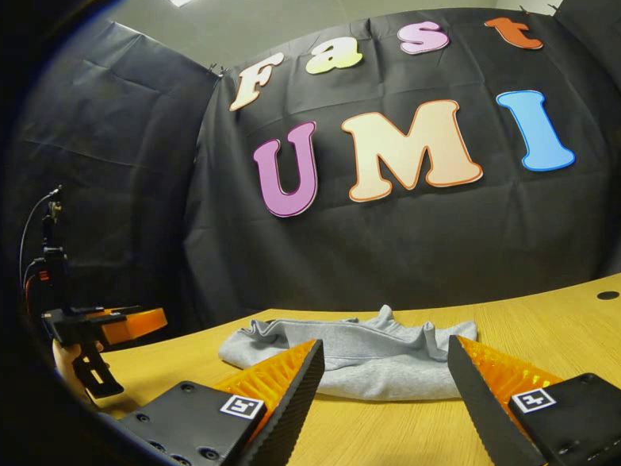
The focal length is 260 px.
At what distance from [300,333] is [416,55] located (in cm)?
99.0

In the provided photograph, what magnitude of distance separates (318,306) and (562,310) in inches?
27.04

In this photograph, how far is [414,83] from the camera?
629 millimetres

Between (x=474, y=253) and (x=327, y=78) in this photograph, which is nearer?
(x=474, y=253)

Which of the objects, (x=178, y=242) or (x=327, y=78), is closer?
(x=327, y=78)

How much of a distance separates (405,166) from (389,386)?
593 millimetres

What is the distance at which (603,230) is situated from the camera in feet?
1.067

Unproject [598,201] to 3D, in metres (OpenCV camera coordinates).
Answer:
(0.734, -0.095, 0.332)

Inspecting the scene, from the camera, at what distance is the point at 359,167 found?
70.0cm

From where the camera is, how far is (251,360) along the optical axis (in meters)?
0.408

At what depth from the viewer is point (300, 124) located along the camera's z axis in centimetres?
81.4

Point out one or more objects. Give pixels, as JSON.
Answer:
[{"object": "table", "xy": [590, 339]}]

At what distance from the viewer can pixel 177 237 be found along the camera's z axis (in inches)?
39.44

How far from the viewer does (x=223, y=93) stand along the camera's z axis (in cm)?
101.9

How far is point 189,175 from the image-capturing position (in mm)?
1041

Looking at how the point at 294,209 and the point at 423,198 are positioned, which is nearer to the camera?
the point at 423,198

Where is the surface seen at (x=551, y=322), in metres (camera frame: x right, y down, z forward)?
(0.415, 0.199, 0.276)

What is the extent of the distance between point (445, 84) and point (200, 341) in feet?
3.624
